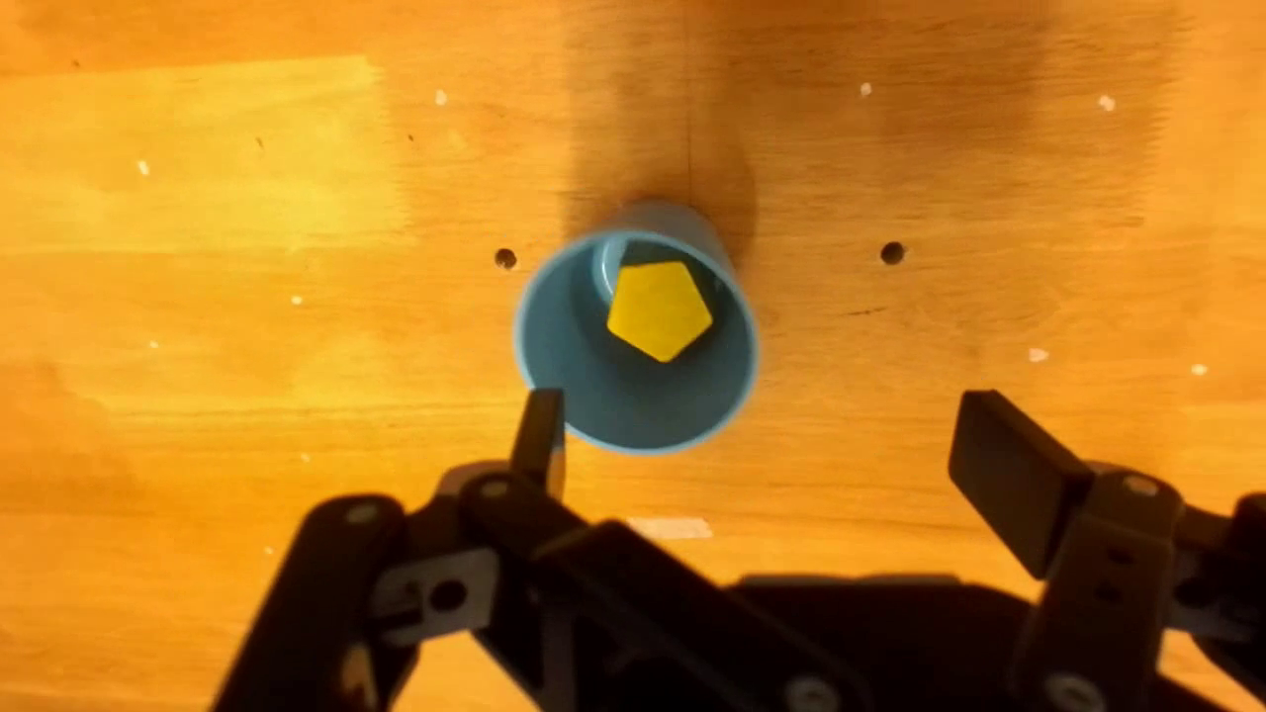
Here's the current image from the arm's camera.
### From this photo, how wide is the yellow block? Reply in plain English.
I'd put it at 3.7 centimetres.

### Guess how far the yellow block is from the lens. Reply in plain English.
Somewhere near 26.6 centimetres.

